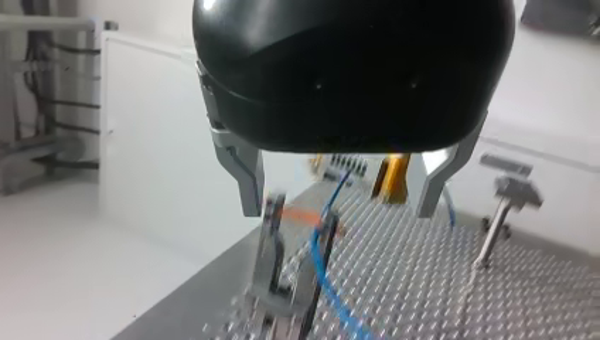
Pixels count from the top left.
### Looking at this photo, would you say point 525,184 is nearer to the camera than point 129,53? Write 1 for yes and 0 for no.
1

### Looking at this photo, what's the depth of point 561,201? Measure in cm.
101.8

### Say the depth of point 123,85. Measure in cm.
147.7

